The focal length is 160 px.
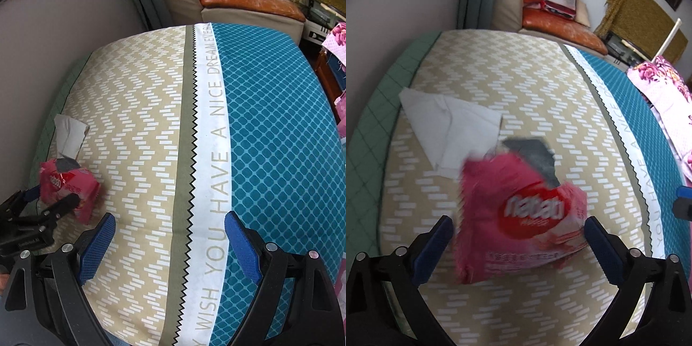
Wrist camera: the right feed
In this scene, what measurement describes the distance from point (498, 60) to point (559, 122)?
5.73 inches

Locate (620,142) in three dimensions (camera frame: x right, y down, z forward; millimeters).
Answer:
(149, -44, 204)

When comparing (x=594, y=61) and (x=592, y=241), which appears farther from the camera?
(x=594, y=61)

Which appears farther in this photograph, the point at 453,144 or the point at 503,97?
the point at 503,97

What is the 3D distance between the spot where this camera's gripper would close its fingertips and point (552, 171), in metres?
0.056

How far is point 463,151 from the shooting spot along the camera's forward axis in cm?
14.0

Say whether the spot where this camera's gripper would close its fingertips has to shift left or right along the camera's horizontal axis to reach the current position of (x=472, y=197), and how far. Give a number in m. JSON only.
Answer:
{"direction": "left", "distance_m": 0.018}

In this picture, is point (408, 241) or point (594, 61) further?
point (594, 61)

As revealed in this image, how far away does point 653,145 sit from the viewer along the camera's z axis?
23.9 centimetres

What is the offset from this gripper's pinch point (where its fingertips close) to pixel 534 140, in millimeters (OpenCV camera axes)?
(17, -68, 34)

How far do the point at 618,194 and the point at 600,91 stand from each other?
19.7 cm

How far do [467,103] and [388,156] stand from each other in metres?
0.100

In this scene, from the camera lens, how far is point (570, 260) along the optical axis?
124mm

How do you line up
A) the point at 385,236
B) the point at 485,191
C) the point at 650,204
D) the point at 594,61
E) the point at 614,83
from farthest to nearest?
1. the point at 594,61
2. the point at 614,83
3. the point at 650,204
4. the point at 385,236
5. the point at 485,191

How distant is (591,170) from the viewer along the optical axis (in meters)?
0.169

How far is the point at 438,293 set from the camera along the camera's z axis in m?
0.089

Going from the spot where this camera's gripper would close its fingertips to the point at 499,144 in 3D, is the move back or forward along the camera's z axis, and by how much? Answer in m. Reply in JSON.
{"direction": "forward", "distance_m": 0.022}

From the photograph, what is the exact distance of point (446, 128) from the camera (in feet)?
0.473

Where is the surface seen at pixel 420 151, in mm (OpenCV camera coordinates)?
(-91, -20, 131)

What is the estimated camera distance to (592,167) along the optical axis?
0.561 ft

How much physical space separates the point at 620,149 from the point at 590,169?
78mm

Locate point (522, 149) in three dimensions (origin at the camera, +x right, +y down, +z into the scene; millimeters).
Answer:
(3, -23, 157)

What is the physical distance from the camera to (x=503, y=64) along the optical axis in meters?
0.210

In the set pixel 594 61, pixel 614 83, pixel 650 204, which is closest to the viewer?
pixel 650 204

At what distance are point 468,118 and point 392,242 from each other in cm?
13.7

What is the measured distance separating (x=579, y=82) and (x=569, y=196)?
23.7 centimetres

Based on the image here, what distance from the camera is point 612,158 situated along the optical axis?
0.612ft
